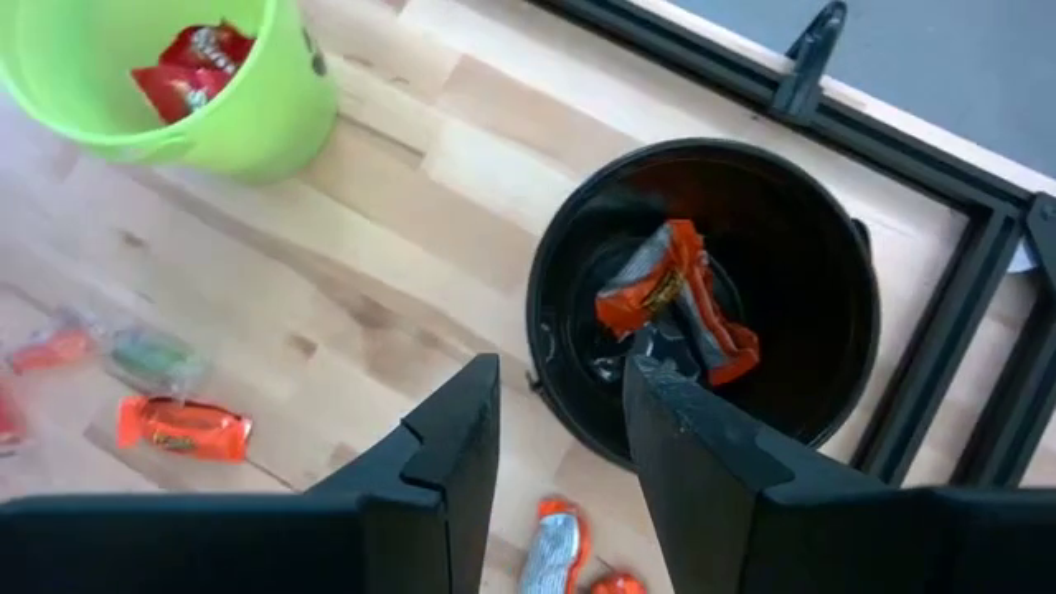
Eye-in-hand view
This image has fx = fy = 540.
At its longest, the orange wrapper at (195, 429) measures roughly 3.1in.
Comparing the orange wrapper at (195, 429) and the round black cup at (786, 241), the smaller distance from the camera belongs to the round black cup.
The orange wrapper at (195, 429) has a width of 1.2in.
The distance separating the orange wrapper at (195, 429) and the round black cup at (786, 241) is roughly 14.2in.
